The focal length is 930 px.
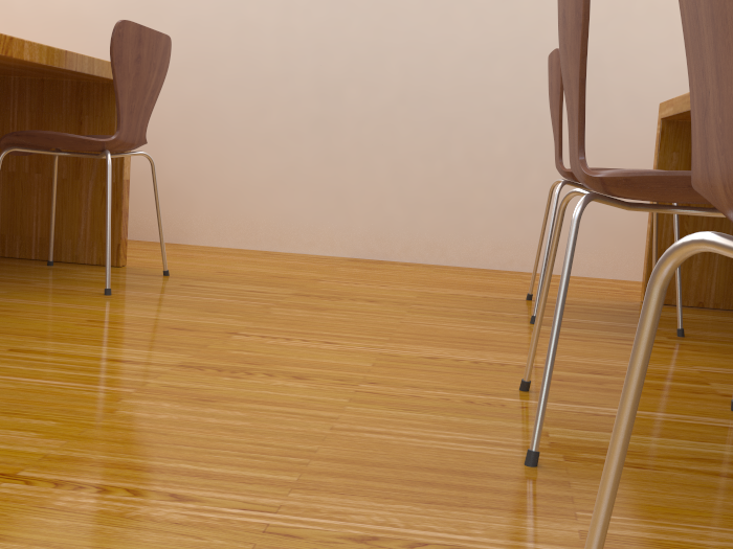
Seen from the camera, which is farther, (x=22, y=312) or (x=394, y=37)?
(x=394, y=37)

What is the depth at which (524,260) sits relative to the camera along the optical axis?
3.42 meters

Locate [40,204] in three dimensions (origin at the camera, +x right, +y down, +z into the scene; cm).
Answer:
(-100, -22, 286)

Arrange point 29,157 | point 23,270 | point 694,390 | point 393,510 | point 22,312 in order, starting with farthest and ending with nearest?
point 29,157 > point 23,270 > point 22,312 > point 694,390 > point 393,510

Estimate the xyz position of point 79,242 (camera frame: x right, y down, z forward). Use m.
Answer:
(-0.88, -0.10, 2.85)

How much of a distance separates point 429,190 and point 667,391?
6.08ft

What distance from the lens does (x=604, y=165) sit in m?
3.34

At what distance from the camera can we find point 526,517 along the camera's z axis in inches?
41.3

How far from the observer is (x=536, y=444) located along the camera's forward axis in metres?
1.23

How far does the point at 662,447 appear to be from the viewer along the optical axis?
4.43ft

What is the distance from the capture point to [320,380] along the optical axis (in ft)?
5.30

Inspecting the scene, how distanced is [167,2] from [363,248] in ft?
3.91

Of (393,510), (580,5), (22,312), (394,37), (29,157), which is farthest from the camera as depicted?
(394,37)

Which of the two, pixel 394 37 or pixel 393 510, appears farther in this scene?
pixel 394 37

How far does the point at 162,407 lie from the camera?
1.39 meters

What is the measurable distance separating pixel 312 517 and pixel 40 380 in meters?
0.68

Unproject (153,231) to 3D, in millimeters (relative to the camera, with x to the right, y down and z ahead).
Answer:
(-826, -167, 3618)

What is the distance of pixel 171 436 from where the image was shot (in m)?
1.26

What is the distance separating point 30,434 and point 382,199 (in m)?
2.35

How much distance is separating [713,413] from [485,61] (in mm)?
2071

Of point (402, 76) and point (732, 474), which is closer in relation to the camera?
point (732, 474)

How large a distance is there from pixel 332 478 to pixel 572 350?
1007mm

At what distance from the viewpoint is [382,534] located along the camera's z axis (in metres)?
0.98
